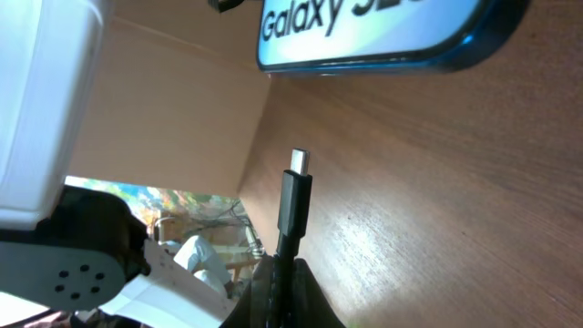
**does the point at (282,84) exceed 140 centimetres in distance from the camera
(yes/no)**
no

**What's the distance between the point at (267,155) and the point at (70,22) (cm)? Write numbers in words.**
sixty-one centimetres

**Now find how far the point at (282,84) is from the point at (567,299). I need it in cm. Write numbers in words.**
sixty-six centimetres

**Looking at this photo, what's the depth of the point at (567,299) (cm)? Write numbers in words.**
twenty-four centimetres

**The point at (273,66) is how far from the camera (cm)? Write numbers in words.**
nine centimetres

